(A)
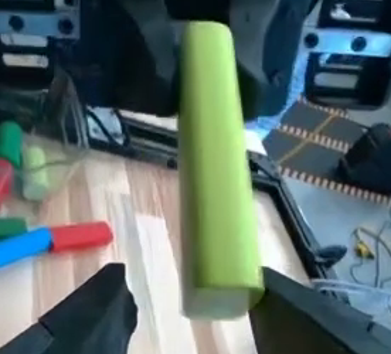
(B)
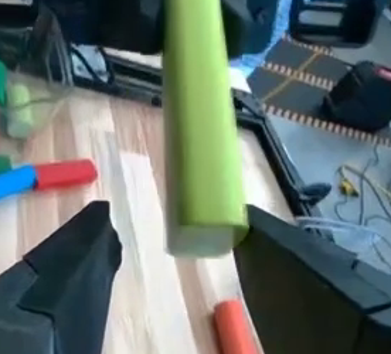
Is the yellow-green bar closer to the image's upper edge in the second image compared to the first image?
yes
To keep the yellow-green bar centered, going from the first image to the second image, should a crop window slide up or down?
up
